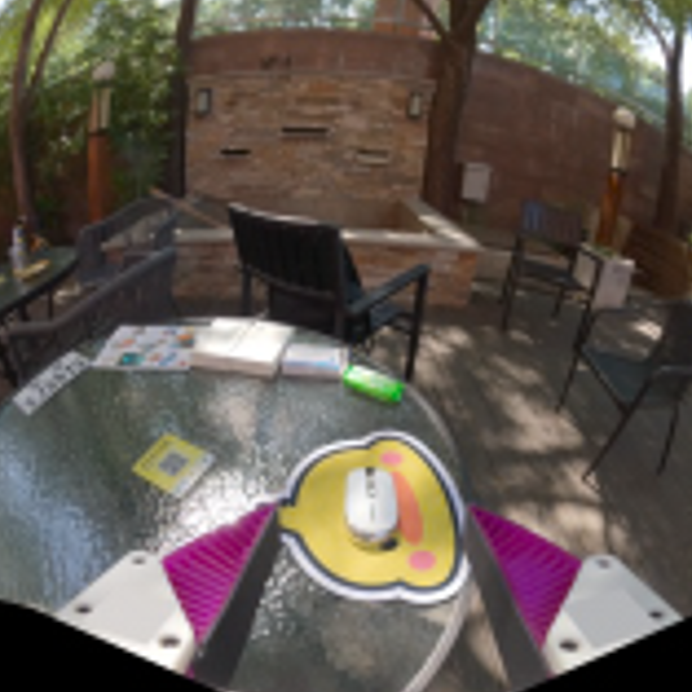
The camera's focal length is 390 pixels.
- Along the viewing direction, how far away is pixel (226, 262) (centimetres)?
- ~243.3 centimetres.
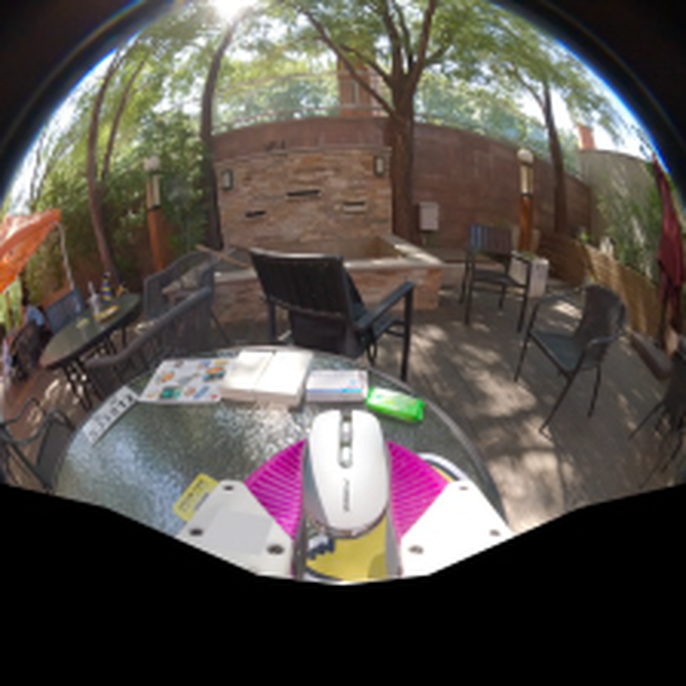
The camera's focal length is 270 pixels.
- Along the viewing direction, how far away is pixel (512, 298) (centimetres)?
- ~271.3 centimetres.
